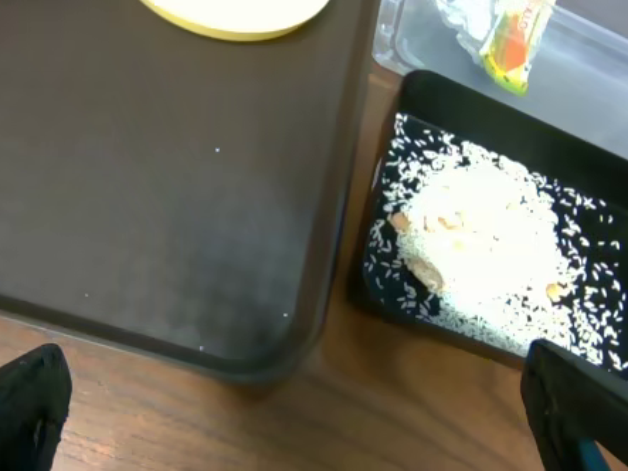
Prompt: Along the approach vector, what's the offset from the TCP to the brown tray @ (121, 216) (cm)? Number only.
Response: 17.6

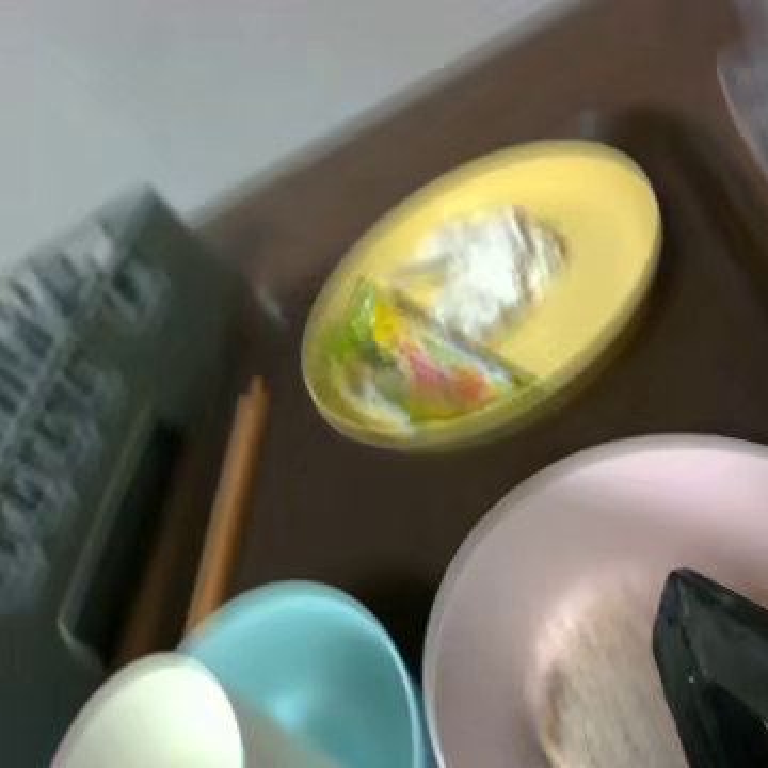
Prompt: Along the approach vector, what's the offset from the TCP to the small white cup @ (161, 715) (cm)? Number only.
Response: 6.6

